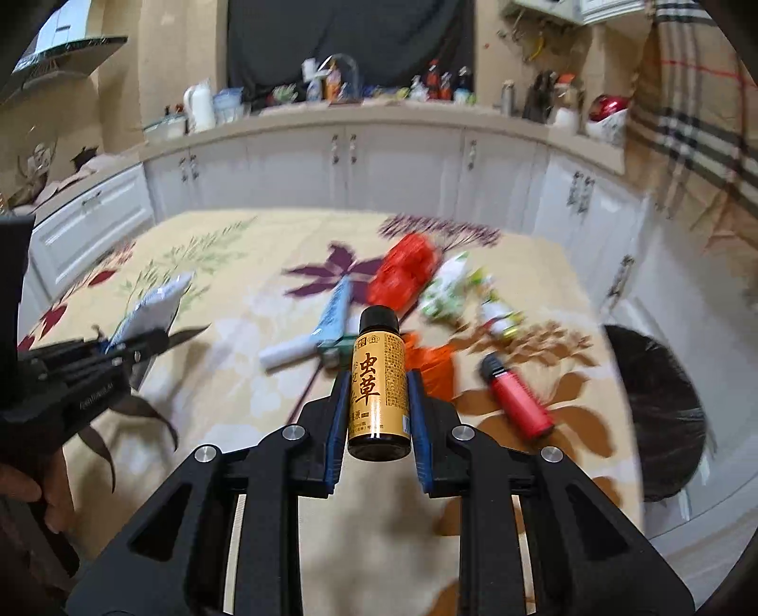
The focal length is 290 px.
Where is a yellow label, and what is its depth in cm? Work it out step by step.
Pixel: (377, 388)
Edges: (351, 385), (406, 385)
Apparent span = 406 − 351 = 55 px
Real span ≈ 2.0 cm
Depth = focal length × real span ÷ apparent span = 290 × 2.0 ÷ 55 = 10.5 cm
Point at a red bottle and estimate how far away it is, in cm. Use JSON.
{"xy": [511, 394], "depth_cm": 16.7}
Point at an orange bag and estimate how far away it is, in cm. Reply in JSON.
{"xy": [435, 362], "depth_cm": 17.0}
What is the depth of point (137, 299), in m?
0.273
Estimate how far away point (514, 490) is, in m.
0.061
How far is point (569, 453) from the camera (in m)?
0.145
